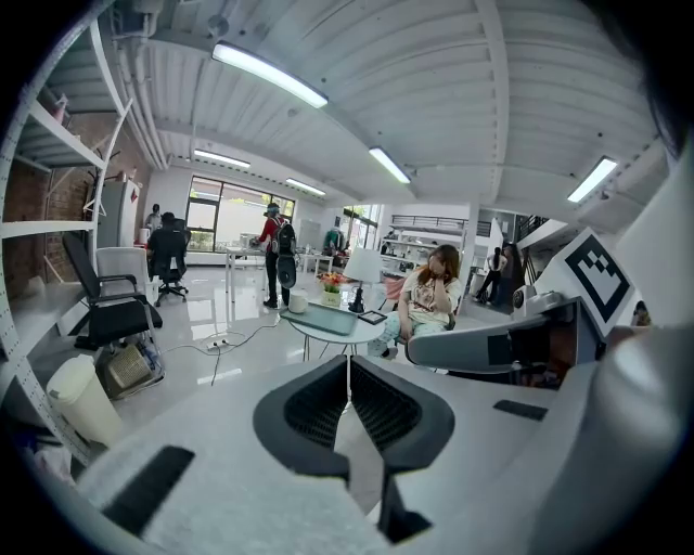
Q1. Could you estimate how far the surface at (x=384, y=134) is from the camera? No need to be exact.
A1. 2.0 m

Q2. Going by depth from the camera, is the surface at (x=285, y=169) the nearer one relative to the surface at (x=369, y=228)? Yes or no?
A2. yes

Q3. Tell me how far into the scene the cup sits, measured from the camera. No need to be exact.
A3. 0.7 m

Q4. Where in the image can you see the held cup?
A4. not in this picture

